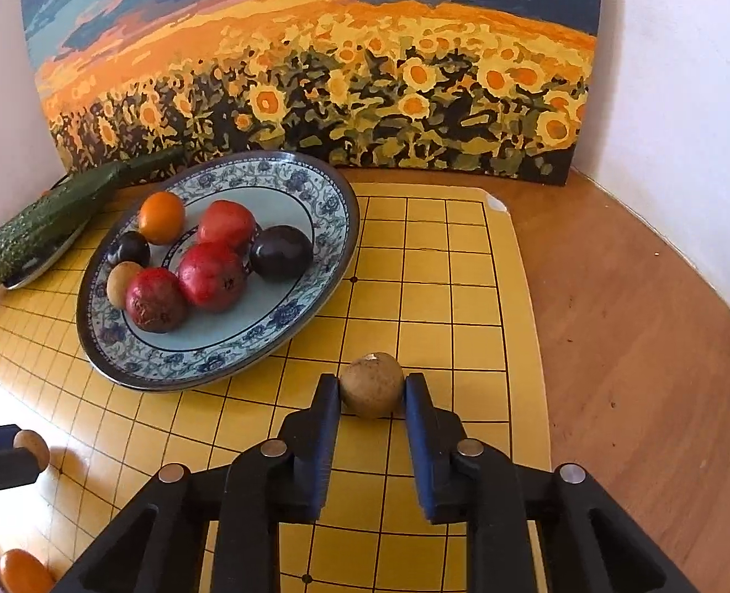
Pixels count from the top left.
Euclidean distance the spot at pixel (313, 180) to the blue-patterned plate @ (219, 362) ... 12.3 centimetres.
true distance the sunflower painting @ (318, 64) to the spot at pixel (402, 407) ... 20.3 centimetres.
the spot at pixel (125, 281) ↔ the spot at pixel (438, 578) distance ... 19.4 centimetres.
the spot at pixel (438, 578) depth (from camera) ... 8.6 centimetres.
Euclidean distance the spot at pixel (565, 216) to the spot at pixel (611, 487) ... 17.0 centimetres.
